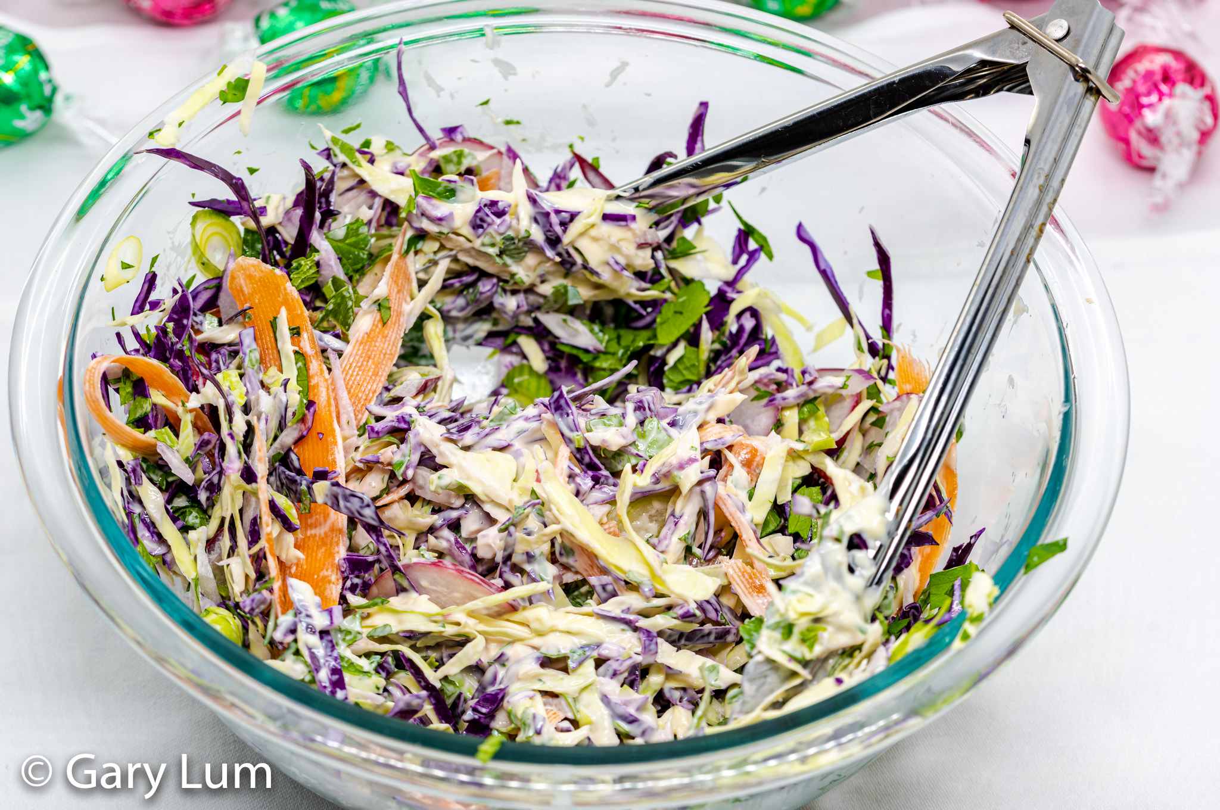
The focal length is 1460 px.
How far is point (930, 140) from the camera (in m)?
0.377
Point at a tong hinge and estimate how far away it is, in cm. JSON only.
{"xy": [1064, 56], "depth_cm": 32.5}
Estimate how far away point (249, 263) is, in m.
0.362
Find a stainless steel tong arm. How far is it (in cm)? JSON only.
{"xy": [846, 116], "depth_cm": 35.9}
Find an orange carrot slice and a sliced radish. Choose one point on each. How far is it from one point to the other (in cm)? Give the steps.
Orange carrot slice: at (324, 429), depth: about 34.8 cm
Sliced radish: at (453, 586), depth: about 33.4 cm
Offset in the image plane: about 4.8 cm
Depth offset = 34.8 - 33.4 = 1.4 cm
Distance = sqrt(offset in the image plane^2 + depth offset^2) = sqrt(4.8^2 + 1.4^2) = 5.0 cm
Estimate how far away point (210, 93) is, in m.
0.361
